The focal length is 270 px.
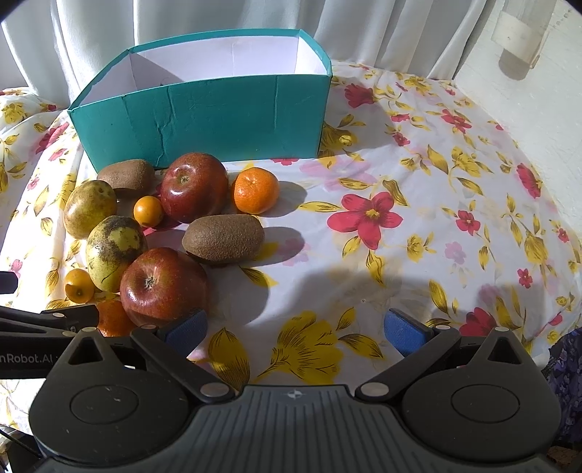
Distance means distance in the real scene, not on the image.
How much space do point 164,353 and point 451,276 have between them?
268 mm

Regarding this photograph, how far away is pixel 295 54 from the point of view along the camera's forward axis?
14.02 inches

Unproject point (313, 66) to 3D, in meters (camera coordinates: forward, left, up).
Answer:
(0.302, -0.025, 0.236)

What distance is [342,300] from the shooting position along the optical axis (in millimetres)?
226

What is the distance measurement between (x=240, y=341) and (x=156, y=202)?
15.1 centimetres

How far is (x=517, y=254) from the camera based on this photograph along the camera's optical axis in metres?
0.274

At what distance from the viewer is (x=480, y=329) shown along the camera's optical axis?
219mm

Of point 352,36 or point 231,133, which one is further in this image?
point 352,36

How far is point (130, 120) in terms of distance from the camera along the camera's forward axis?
218 mm

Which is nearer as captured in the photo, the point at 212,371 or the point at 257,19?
the point at 212,371

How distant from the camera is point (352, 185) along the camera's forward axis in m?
0.296

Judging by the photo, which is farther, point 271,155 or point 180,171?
point 271,155

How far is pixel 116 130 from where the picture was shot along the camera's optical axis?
0.735 feet

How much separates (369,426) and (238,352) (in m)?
0.164

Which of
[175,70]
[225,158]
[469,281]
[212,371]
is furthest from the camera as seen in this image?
[175,70]

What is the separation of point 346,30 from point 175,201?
0.484 m

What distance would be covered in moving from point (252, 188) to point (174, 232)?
8.8 centimetres

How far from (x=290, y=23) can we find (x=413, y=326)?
0.535 metres

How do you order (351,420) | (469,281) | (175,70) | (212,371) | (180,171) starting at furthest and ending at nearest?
(175,70)
(469,281)
(180,171)
(212,371)
(351,420)

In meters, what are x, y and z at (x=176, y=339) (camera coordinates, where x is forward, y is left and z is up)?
(0.097, 0.047, -0.038)

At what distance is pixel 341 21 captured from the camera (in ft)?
1.287

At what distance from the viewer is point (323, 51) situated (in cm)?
26.2

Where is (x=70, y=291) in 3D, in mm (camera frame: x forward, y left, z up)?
(178, 199, -41)
